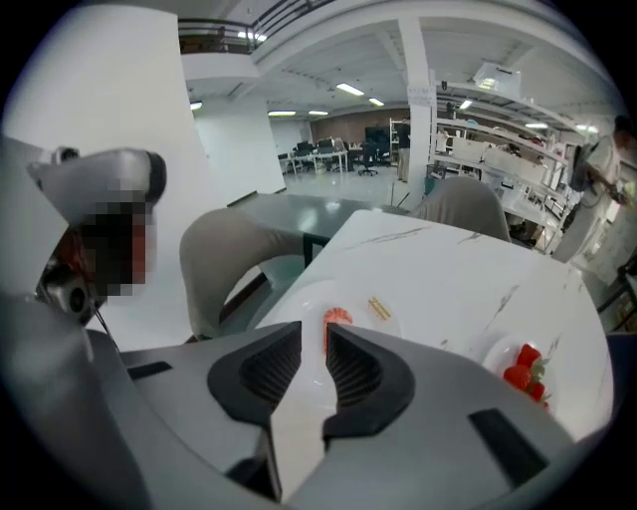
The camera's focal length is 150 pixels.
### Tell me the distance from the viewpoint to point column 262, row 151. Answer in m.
Point column 262, row 151 appears at a camera distance of 3.4 m.

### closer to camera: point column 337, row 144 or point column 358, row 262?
Weighing point column 337, row 144 against point column 358, row 262 for camera distance, the nearer is point column 358, row 262.

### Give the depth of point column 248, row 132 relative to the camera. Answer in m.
The camera is separated from point column 248, row 132 by 2.9 m.

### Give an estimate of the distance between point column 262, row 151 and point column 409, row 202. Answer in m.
Point column 409, row 202 lies at a distance from point column 262, row 151 of about 3.7 m.

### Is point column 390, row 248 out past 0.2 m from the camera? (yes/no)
yes

